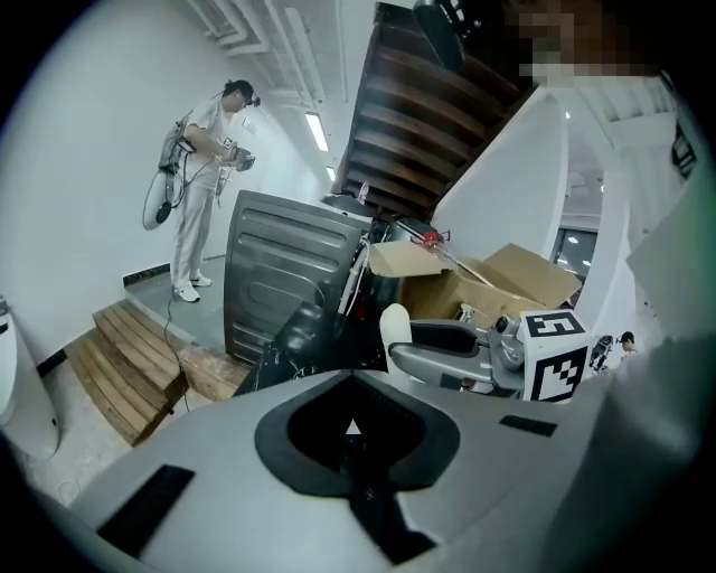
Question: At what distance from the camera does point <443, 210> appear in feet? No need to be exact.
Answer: Approx. 7 feet

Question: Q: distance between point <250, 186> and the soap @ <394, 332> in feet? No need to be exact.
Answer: Approx. 9 feet

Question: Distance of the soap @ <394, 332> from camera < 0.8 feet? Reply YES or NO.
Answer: YES

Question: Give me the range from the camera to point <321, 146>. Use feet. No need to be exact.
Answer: Approx. 9 feet

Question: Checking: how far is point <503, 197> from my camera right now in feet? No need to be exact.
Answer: Approx. 3 feet

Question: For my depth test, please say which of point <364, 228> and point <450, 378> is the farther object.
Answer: Point <364, 228>

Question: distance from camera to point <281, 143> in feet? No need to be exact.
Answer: Approx. 7 feet

